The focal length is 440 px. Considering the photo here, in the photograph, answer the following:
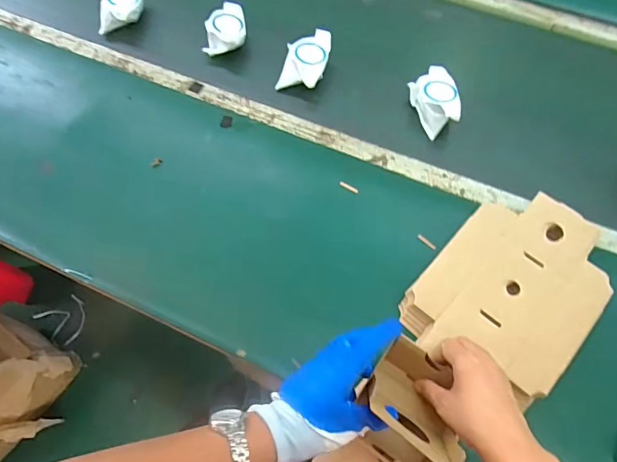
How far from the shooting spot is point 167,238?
0.618m

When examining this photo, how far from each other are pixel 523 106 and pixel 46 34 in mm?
966

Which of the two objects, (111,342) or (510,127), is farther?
(111,342)

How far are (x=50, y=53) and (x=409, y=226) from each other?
0.715m

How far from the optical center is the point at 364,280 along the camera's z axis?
61.1 cm

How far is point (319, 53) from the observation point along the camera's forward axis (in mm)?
758

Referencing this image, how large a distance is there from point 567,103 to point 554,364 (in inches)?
24.00

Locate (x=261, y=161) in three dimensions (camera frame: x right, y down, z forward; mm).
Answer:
(-72, -107, 671)

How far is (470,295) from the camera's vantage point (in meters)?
0.551

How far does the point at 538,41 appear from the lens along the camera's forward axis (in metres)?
0.891

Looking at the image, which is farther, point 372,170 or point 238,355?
point 372,170

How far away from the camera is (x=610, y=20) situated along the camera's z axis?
0.891 meters

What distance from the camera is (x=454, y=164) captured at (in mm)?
1011

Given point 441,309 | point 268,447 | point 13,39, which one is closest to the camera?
point 268,447

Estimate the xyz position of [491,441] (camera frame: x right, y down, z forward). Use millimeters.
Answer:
(159, 183, 378)

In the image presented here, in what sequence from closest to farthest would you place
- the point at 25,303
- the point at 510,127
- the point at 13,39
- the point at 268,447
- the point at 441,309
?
the point at 268,447 < the point at 441,309 < the point at 13,39 < the point at 510,127 < the point at 25,303

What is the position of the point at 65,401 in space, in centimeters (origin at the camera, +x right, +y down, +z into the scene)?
(-67.4, 47.2, 120.8)

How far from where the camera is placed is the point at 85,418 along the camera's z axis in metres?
1.191

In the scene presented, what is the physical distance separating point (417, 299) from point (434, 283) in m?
0.030

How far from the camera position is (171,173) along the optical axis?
67.7 centimetres

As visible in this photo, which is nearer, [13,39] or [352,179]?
[352,179]

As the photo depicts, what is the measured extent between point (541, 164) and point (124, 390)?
121.7cm

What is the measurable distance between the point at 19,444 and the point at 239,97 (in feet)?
3.404
